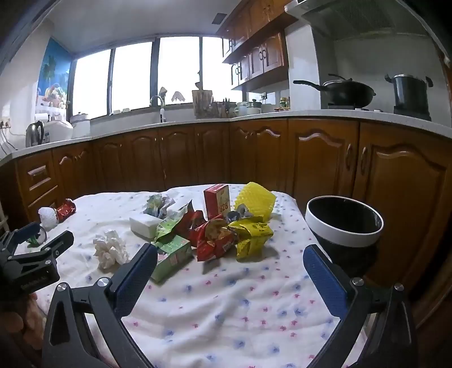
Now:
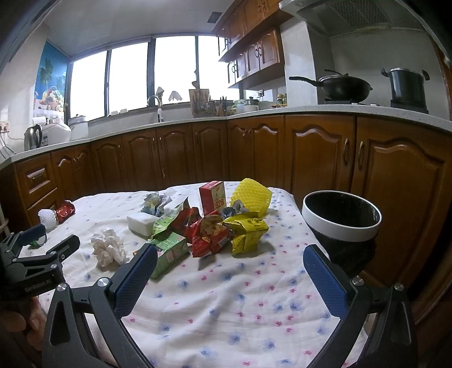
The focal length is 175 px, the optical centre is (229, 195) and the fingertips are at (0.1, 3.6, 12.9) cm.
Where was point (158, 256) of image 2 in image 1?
[161, 259]
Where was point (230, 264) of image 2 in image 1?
[234, 269]
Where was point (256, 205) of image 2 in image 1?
[260, 209]
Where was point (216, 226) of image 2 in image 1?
[221, 230]
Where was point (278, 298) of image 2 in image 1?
[282, 303]
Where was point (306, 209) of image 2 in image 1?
[310, 214]
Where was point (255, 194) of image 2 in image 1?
[259, 198]
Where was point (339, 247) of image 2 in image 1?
[341, 252]
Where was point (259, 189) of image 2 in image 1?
[263, 194]
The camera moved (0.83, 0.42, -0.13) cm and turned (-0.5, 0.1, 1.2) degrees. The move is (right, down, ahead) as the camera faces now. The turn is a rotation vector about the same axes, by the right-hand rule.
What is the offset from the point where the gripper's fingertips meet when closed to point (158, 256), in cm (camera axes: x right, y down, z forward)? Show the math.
Match in image 1: (161, 259)
Lens distortion: too large to triangulate
Estimated depth ≈ 22.9 cm
Right of the camera ≈ -10.4 cm
Down from the camera ≈ 9.0 cm
From the fingertips = (right, down, depth) - fingertips = (-10.4, 9.0, 22.9) - (0.1, 3.6, 12.9) = (-10.5, 5.4, 10.0) cm
Would closing now pinch that exact spot? no
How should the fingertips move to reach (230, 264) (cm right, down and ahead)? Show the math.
Match in image 1: (234, 269)
Lens distortion: small
Corrected for the turn = (234, 269) rotated by (0.5, -0.1, -1.2) degrees = (235, 267)
Disparity in x = 235 - 230 = 5 px, too small to triangulate
Estimated depth ≈ 24.5 cm
Right of the camera ≈ 0.1 cm
Down from the camera ≈ 10.3 cm
From the fingertips = (right, down, depth) - fingertips = (0.1, 10.3, 24.5) - (0.1, 3.6, 12.9) = (0.0, 6.7, 11.6) cm
Would closing now pinch that exact spot? no
